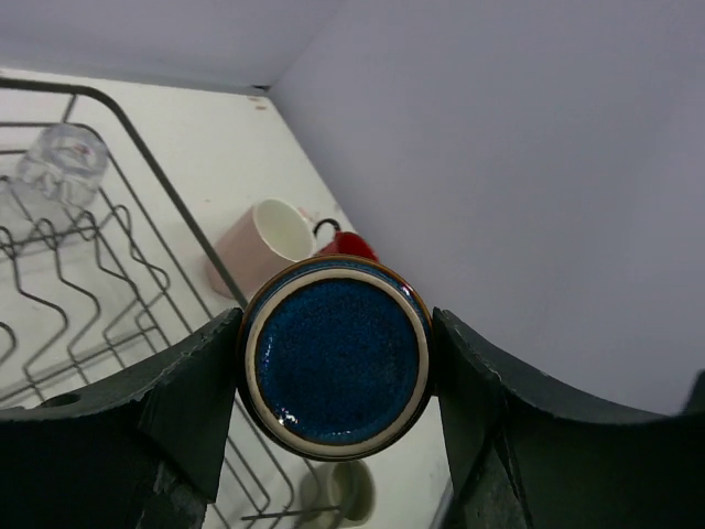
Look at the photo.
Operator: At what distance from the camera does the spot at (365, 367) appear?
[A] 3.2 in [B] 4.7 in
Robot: B
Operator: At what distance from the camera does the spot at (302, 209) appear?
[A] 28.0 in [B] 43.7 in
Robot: A
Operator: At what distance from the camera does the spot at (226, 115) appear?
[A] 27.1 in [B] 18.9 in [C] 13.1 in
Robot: A
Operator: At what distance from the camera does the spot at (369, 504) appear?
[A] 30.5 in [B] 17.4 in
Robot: B
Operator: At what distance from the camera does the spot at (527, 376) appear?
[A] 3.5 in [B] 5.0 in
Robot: A
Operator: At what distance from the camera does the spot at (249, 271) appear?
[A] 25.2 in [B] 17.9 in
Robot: B
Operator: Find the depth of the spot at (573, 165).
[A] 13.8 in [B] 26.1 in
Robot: B
